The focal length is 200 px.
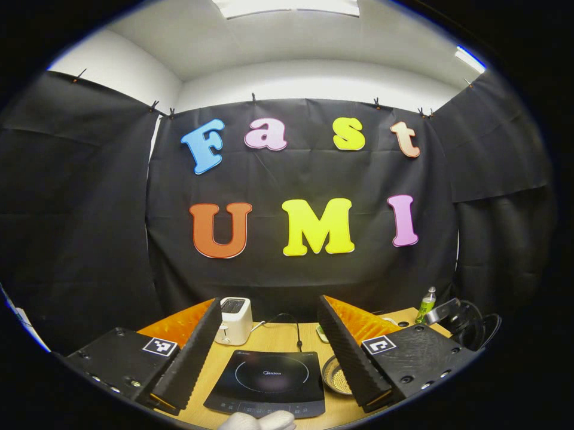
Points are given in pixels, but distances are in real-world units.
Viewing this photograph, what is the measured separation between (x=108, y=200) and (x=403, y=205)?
146.7 cm

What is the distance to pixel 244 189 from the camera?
91.7 centimetres

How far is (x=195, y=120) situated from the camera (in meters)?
0.966

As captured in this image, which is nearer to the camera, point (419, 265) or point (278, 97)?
point (419, 265)

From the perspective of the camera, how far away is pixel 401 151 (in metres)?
0.933

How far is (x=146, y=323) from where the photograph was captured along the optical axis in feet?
2.057

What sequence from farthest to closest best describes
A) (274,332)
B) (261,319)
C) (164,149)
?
(164,149)
(261,319)
(274,332)

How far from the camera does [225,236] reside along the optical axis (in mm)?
876

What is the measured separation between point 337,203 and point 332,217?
8.2cm

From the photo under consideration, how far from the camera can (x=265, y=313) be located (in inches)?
32.26

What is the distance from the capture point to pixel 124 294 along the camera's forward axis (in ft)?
1.869

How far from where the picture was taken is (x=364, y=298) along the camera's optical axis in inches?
32.77

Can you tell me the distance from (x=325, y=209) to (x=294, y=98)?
0.801 meters

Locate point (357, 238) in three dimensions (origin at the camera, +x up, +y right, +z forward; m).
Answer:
(-0.129, 0.348, 0.885)

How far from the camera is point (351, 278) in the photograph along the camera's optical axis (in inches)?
33.35

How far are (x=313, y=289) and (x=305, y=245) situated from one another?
24.7 cm

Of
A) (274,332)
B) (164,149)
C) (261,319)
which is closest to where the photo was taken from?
(274,332)

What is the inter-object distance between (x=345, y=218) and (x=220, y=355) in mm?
861

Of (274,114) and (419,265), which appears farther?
(274,114)

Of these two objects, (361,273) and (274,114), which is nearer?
(361,273)

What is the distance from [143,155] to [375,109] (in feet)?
4.768

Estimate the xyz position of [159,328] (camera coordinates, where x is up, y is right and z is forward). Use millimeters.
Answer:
(-80, -76, 77)

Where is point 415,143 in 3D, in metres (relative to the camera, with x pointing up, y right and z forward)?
(0.526, 0.844, 0.948)
